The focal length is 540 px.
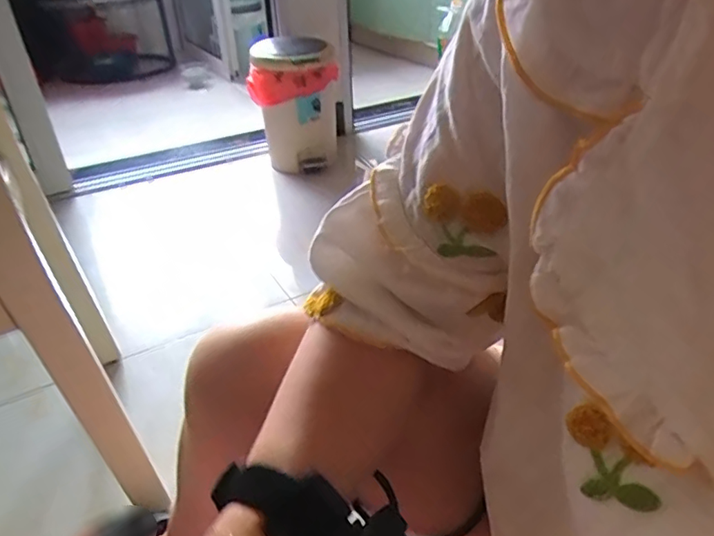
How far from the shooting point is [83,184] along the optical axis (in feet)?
5.261

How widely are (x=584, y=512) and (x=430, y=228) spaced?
0.502ft

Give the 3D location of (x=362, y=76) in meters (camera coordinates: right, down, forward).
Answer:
(0.020, -0.741, 2.092)

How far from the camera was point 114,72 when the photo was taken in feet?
7.088

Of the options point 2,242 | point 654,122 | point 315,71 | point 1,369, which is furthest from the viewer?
point 315,71

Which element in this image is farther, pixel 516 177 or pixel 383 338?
pixel 383 338

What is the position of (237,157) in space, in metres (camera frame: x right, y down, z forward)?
(-0.374, -0.344, 1.689)

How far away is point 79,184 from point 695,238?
5.583 ft

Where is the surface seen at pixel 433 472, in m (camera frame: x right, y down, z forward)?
(0.049, 0.129, 0.341)

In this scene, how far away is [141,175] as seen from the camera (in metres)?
1.650

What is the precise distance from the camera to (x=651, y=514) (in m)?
0.223

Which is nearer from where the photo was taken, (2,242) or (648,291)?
(648,291)

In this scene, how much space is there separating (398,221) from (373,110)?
1.614 m

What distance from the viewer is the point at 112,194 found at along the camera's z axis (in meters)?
1.534

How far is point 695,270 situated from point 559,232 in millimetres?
50

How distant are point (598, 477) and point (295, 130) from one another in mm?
1421

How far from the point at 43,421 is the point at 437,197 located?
2.981ft

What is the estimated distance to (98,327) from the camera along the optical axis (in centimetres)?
103.0

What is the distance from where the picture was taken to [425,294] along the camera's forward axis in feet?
0.996

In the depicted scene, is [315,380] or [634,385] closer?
[634,385]

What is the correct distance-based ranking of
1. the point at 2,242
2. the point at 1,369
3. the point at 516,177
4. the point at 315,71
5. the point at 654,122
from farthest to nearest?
the point at 315,71 → the point at 1,369 → the point at 2,242 → the point at 516,177 → the point at 654,122

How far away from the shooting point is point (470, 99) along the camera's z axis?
25.9 centimetres

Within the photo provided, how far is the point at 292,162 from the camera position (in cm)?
157.8
